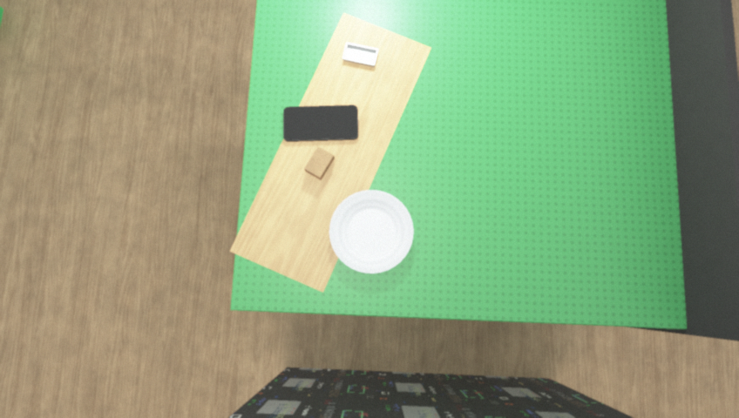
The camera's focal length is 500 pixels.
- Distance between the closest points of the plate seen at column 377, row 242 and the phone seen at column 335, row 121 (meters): 0.111 m
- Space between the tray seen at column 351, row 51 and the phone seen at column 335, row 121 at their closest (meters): 0.091 m
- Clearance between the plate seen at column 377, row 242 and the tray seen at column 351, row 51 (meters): 0.264 m
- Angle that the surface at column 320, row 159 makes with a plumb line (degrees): 90°
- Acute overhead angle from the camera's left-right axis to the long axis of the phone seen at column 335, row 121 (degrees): 2°
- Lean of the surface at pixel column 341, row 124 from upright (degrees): 90°
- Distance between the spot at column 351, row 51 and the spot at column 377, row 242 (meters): 0.404 m
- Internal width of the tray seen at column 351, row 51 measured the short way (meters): 0.032 m
